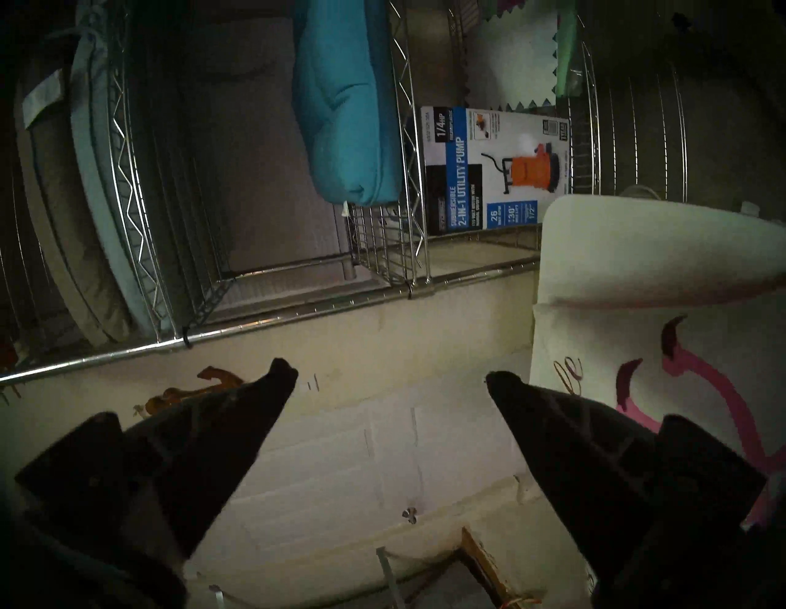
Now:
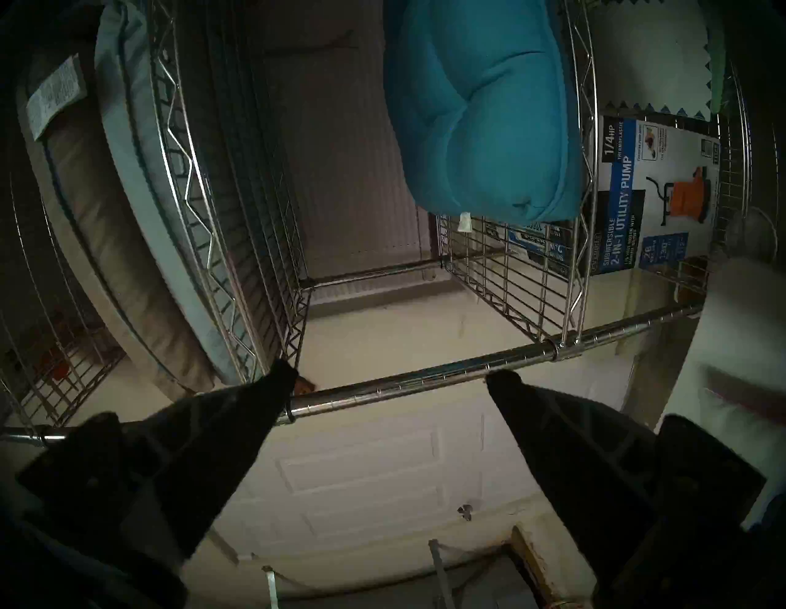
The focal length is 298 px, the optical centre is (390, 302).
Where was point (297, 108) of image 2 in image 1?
[225, 126]
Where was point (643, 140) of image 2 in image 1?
[474, 124]
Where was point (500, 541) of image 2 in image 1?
[451, 546]
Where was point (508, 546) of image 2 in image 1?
[460, 551]
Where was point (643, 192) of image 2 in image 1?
[479, 166]
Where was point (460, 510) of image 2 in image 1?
[404, 514]
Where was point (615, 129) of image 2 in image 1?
[445, 117]
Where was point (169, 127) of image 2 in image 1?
[114, 117]
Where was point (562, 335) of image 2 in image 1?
[413, 277]
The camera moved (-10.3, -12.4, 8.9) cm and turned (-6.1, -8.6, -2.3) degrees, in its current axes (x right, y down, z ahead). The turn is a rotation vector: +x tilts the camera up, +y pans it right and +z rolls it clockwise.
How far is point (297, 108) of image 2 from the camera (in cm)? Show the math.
Match in image 1: (225, 126)
Lens distortion: too large to triangulate
Estimated depth ≈ 68.8 cm
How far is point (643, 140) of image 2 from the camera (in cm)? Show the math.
Match in image 1: (474, 124)
Lens distortion: too large to triangulate
Estimated depth ≈ 30.9 cm
